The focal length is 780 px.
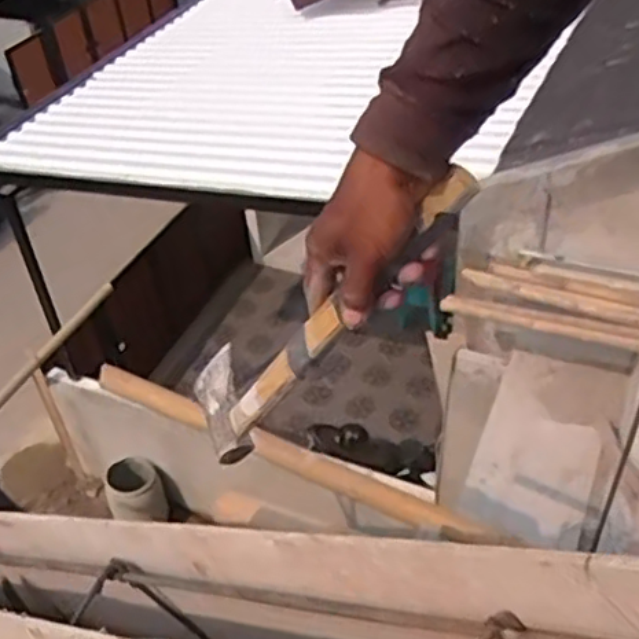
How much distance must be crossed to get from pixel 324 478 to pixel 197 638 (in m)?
0.680

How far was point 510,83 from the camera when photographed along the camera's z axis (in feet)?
1.587

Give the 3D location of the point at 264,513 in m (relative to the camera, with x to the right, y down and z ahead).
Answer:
(-0.089, 0.313, 1.255)

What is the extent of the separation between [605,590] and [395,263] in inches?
9.87

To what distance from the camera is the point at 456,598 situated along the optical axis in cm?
43.3

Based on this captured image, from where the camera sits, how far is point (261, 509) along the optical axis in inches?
49.77

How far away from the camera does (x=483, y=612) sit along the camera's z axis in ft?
1.402

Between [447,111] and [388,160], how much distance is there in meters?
0.046

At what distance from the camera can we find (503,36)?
0.464m

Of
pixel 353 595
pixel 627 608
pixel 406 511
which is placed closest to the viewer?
pixel 627 608

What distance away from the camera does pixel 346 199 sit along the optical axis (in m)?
0.518

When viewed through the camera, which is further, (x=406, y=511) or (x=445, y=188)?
(x=406, y=511)

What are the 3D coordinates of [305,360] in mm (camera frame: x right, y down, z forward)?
(-11, 32, 600)

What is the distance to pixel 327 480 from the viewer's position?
52.05 inches

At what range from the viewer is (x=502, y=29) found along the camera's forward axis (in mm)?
462

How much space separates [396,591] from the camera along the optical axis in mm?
457

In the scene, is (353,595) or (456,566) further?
(353,595)

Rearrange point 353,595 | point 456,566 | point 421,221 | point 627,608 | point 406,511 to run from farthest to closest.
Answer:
1. point 406,511
2. point 421,221
3. point 353,595
4. point 456,566
5. point 627,608

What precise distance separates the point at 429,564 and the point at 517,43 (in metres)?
0.309

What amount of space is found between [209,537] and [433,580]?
173mm

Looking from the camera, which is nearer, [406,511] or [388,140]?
[388,140]

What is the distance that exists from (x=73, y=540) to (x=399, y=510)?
2.487 ft

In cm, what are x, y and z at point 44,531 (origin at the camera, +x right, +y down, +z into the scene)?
(-23.4, 18.0, 65.9)
